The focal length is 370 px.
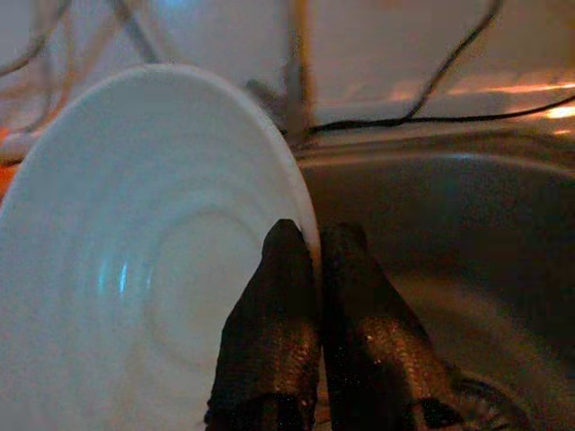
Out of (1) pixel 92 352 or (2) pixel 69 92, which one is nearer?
(1) pixel 92 352

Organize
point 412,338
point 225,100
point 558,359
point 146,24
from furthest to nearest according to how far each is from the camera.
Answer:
1. point 146,24
2. point 558,359
3. point 225,100
4. point 412,338

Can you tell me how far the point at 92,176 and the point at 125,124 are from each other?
0.03 meters

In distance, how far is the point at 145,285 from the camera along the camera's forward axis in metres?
0.16

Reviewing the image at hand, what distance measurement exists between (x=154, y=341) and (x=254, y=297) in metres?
0.10

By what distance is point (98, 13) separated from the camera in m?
0.38

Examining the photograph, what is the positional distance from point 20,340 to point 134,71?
0.12m

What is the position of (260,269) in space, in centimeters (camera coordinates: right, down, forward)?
(-0.5, 1.3, 7.5)

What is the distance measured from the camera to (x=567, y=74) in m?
0.44

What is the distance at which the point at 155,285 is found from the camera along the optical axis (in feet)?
0.52

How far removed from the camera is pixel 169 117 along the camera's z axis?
13.3 centimetres

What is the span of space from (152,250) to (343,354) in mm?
118

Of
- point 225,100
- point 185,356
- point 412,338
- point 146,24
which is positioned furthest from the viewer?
point 146,24

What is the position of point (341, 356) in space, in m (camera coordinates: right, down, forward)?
(0.010, 0.027, 0.065)

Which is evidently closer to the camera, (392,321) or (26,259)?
(392,321)

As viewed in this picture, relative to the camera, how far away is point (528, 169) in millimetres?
334

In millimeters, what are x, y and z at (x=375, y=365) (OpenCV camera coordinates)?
(15, 26, 58)

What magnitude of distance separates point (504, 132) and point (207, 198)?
0.38 metres

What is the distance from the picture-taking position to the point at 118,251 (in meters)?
0.16

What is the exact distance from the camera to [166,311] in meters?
0.15

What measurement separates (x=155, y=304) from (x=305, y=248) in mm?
102

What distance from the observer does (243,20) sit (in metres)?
0.39

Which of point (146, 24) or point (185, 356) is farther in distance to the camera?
point (146, 24)
